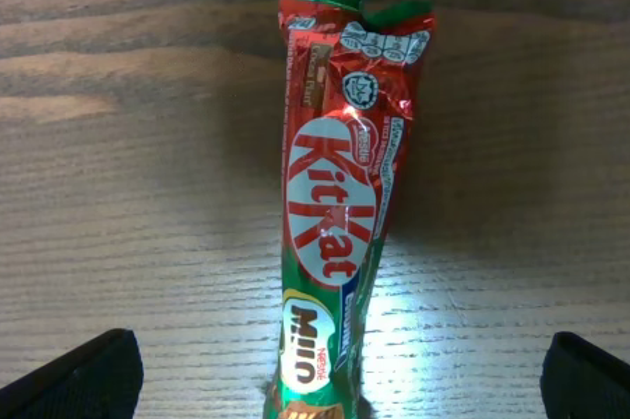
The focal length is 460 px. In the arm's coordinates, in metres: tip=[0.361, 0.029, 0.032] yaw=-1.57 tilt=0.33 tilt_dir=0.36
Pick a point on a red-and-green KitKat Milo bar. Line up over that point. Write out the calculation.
Red-and-green KitKat Milo bar: pixel (341, 208)
Where the gripper would land: (341, 322)
Gap right in the image ≈ 0.000 m
Gap up in the image ≈ 0.028 m
Image right, in the arm's axes = (cos(yaw), sin(yaw)) = (cos(-1.57), sin(-1.57)) = (0.001, -1.000)
Image up, in the arm's axes = (-sin(yaw), cos(yaw)) = (1.000, 0.001)
Move = gap right · image right + gap up · image up = 0.000 · (0.001, -1.000) + 0.028 · (1.000, 0.001) = (0.028, 0.000) m
Target = tip + move = (0.361, 0.029) + (0.028, 0.000) = (0.389, 0.029) m
Distance to move = √(0.028² + 0.000²) = 0.028 m
Lined up to begin with (within 0.02 m)? 0.028 ≥ 0.02, so no
